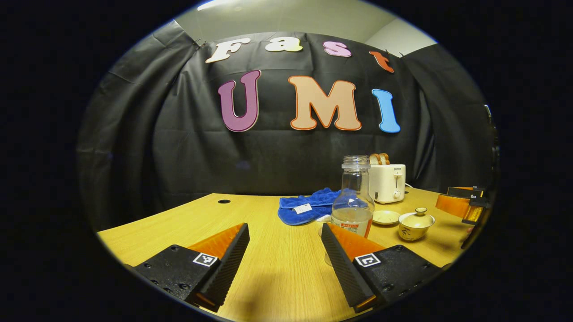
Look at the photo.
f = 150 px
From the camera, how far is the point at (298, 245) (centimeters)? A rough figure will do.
23 centimeters.
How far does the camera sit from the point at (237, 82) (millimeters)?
583 millimeters.
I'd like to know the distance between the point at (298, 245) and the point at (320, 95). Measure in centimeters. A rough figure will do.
65 centimeters.
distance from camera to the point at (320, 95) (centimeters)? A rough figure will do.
58 centimeters.
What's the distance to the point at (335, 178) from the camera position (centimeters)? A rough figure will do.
61 centimeters.
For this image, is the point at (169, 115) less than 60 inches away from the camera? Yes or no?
Yes.
